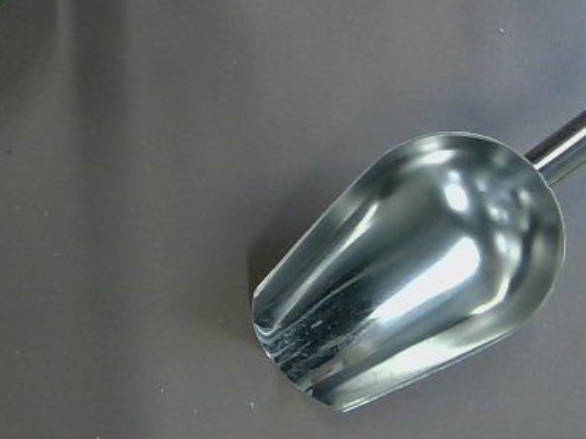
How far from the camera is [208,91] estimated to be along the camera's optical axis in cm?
36.2

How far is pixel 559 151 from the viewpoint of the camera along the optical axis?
1.107 feet

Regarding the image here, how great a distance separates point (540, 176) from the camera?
0.327 m

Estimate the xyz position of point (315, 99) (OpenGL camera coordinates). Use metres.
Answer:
(0.011, 0.061, -0.367)

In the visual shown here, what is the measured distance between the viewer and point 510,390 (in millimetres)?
372

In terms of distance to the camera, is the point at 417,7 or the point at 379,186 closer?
the point at 379,186

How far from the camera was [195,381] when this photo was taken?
1.170ft

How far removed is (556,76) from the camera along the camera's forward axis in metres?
0.380

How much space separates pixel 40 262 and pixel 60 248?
0.039 ft

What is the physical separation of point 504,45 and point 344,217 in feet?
0.421

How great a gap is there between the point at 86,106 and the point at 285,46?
0.342 ft

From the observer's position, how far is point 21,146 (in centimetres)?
35.2

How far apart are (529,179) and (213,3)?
0.571ft

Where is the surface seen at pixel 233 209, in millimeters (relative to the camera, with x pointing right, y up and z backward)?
(-30, 5, -362)

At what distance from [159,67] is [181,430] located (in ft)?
0.584

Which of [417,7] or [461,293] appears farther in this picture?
[417,7]

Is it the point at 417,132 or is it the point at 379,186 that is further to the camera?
the point at 417,132

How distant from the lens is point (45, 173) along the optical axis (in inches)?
13.88

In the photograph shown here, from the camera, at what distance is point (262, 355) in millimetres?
361

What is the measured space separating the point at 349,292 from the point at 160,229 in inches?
3.80

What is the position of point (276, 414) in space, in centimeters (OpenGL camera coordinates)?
(-0.8, -9.5, -36.0)
